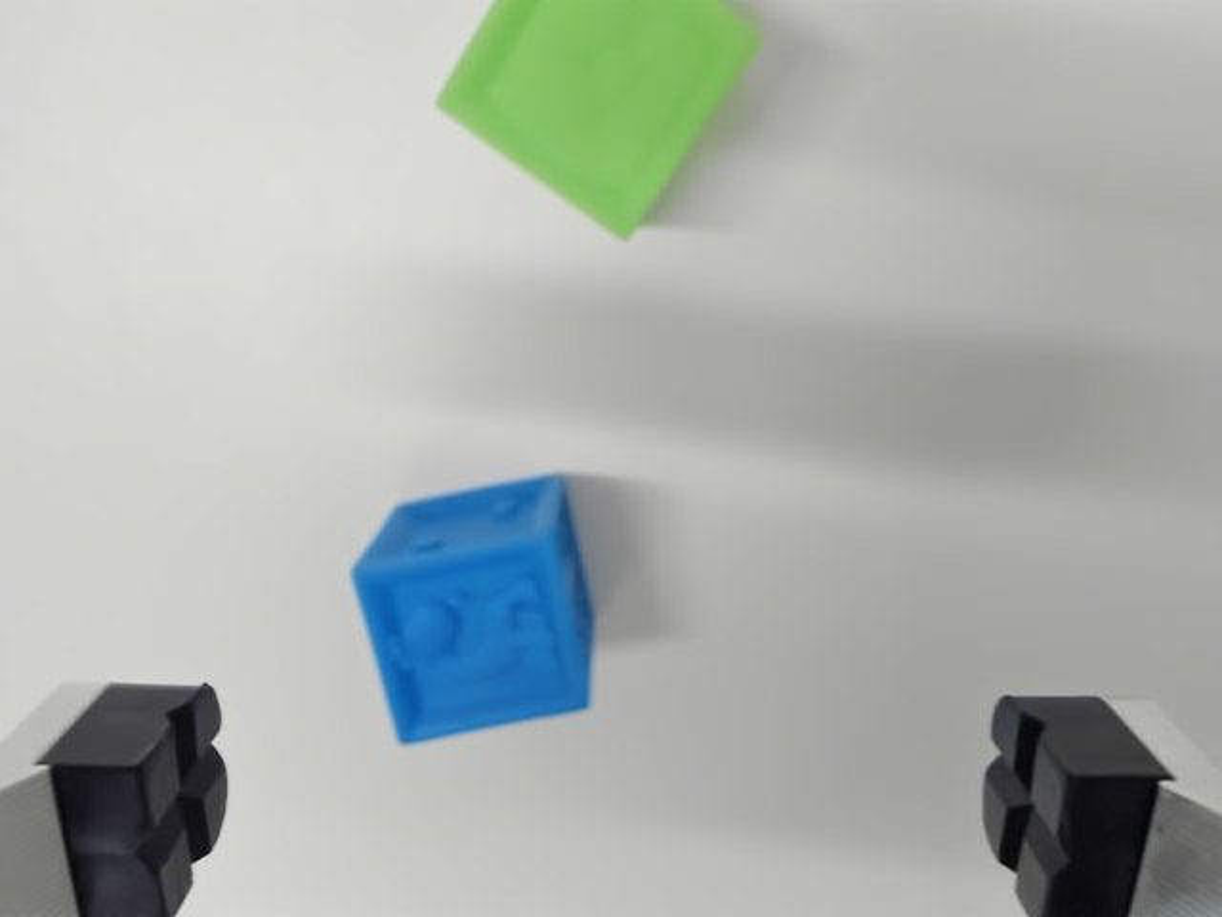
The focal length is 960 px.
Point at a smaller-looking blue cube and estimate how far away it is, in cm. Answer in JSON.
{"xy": [472, 593], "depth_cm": 25.3}
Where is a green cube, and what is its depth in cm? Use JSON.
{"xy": [596, 94], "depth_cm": 22.1}
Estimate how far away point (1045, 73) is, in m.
0.268
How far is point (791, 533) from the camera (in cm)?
30.4
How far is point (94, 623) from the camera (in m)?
0.309
